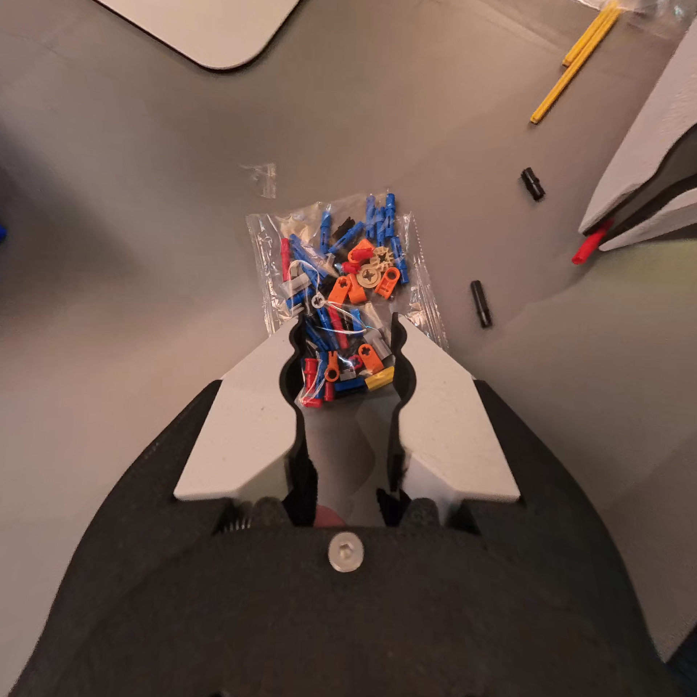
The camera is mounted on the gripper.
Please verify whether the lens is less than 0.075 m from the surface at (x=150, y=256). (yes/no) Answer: No
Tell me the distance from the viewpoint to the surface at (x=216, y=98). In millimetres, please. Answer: 178 mm
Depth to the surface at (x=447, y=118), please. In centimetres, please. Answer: 16.1 cm
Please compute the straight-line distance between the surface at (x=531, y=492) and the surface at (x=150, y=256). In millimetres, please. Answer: 209 mm
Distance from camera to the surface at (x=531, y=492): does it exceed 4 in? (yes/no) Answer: No
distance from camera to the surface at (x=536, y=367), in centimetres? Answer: 14.4 cm
